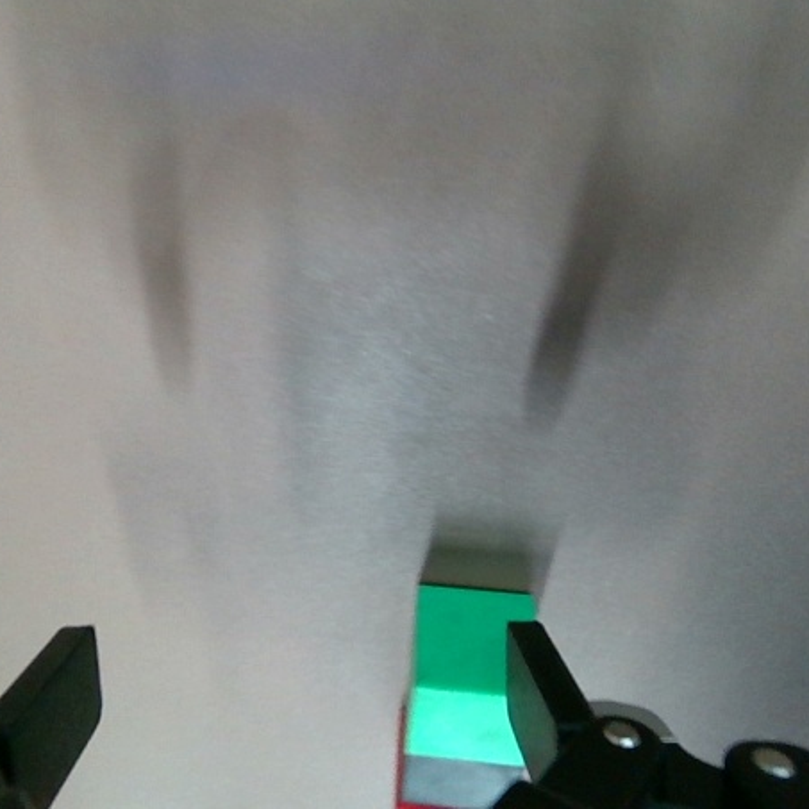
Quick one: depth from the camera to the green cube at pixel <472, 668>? 0.186 metres
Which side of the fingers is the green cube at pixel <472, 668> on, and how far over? 0.044 metres right
